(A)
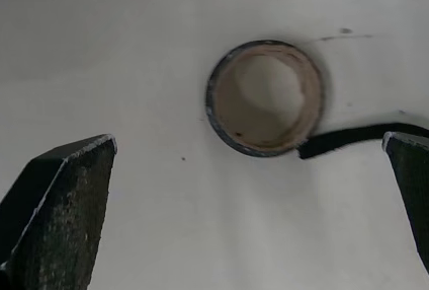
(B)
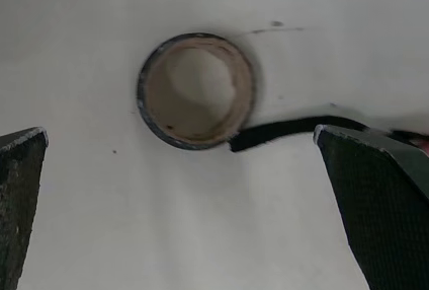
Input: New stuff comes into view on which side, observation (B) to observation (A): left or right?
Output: left
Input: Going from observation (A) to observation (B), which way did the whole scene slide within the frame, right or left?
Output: left
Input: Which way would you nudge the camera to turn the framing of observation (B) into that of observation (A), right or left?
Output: left
